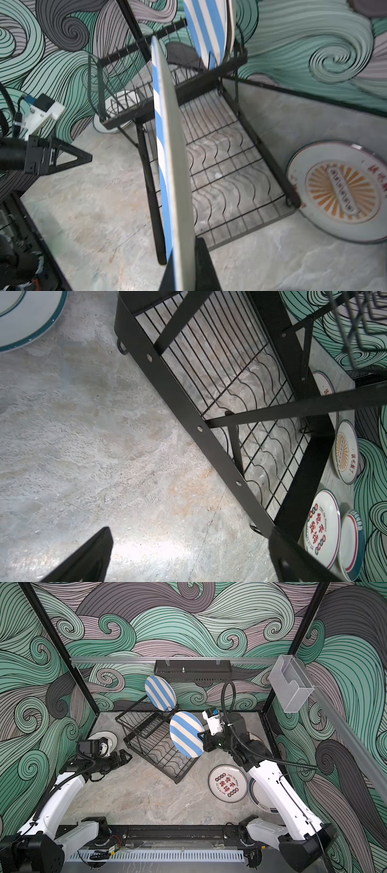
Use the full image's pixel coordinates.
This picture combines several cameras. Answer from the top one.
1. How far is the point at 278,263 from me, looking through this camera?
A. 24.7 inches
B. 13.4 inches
B
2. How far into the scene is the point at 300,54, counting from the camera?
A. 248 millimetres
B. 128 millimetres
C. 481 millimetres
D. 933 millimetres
C
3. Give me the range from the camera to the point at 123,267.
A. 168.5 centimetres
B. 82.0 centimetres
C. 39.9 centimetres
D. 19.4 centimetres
C
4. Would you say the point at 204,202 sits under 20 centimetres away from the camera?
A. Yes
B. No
B
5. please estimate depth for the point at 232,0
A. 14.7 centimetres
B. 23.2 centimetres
B
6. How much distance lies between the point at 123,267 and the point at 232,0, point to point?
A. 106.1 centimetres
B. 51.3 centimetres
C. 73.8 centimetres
B
